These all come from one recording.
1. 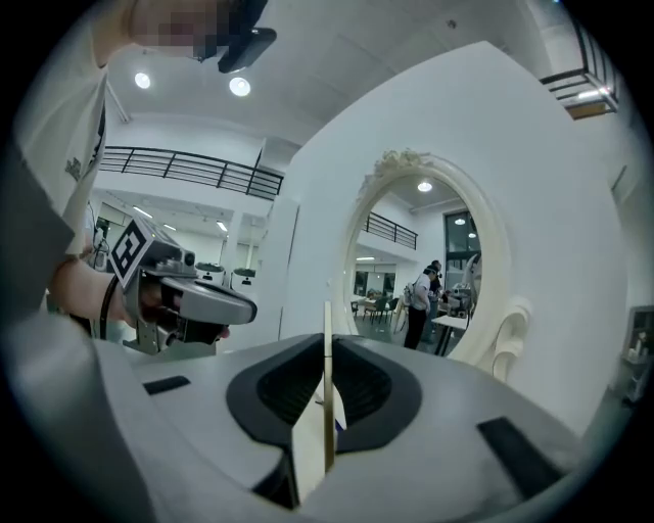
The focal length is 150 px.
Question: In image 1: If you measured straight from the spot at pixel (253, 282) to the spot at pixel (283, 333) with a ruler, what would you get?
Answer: ~1.62 metres.

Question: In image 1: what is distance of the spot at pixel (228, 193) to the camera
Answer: ~3.03 metres.

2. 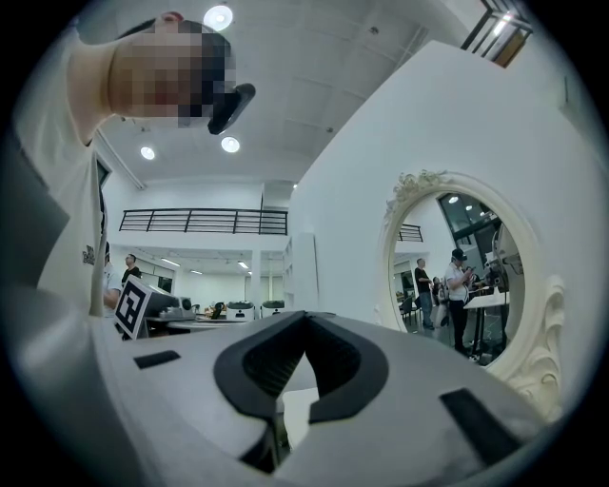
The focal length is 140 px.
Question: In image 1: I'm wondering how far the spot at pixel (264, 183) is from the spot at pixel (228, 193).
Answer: ~0.92 metres.

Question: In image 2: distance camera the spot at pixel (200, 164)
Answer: ~3.83 metres.

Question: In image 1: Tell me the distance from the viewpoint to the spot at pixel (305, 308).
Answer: ~0.89 metres.

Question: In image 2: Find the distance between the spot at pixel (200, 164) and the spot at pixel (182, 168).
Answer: ~0.69 metres.

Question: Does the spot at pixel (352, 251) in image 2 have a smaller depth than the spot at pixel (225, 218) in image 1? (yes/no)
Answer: Yes.

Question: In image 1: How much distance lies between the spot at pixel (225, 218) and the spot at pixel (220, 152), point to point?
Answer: ~1.74 metres.

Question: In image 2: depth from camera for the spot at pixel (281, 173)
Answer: ~4.38 metres.

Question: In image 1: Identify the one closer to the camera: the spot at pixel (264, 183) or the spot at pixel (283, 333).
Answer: The spot at pixel (283, 333).

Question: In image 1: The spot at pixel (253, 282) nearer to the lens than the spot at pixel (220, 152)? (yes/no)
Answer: Yes.

